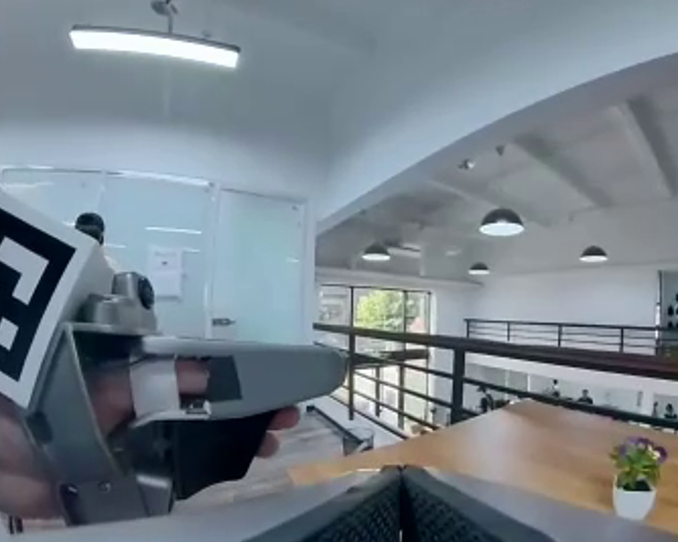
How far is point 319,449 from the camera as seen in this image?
2323mm

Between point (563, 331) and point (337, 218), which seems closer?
point (337, 218)

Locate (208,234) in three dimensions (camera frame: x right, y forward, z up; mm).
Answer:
(-1371, 3211, 395)

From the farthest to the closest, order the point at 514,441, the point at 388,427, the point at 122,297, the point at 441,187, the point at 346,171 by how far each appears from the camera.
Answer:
the point at 441,187, the point at 346,171, the point at 388,427, the point at 514,441, the point at 122,297

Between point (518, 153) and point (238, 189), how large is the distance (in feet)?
11.685

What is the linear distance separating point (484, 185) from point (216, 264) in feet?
13.394

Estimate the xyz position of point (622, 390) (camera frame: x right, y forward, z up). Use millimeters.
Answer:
(4796, 3568, -1958)

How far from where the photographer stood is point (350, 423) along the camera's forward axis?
268.6cm

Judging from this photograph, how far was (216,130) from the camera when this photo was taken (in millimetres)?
3270

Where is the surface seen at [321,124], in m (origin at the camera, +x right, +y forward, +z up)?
(-0.250, 3.700, 1.794)

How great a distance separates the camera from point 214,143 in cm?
326.3

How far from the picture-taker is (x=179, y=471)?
0.131 metres

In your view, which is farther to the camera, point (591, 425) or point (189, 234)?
point (189, 234)

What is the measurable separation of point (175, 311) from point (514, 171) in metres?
4.785

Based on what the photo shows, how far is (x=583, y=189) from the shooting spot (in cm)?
404.6

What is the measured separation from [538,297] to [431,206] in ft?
9.903

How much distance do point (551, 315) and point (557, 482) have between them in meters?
6.180

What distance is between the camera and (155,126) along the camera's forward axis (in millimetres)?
3044

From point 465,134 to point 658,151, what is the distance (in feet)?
12.380

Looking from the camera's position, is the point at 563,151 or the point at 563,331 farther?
the point at 563,331

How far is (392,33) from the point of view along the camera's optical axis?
99.68 inches

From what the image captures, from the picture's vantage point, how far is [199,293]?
3116 millimetres

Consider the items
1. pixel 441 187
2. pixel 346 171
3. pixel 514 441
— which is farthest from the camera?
pixel 441 187
